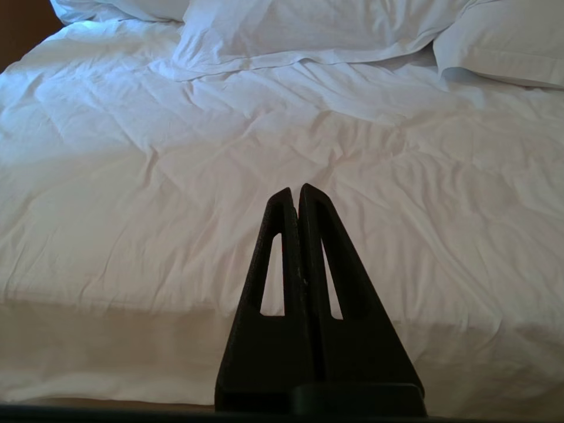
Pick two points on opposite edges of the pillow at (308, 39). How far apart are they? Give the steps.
True size ≈ 62.1 cm
Opposite edges: (181, 39), (431, 39)
Size in the image = 431 − 181 = 250 px
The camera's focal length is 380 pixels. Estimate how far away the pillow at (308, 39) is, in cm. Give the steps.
Distance = focal length × true size / size in the image = 380 × 62.1 / 250 = 94.4 cm
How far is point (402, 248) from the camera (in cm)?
52.1
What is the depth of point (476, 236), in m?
0.530
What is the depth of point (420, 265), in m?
0.502
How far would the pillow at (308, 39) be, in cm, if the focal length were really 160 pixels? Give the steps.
Distance = focal length × true size / size in the image = 160 × 62.1 / 250 = 39.7 cm
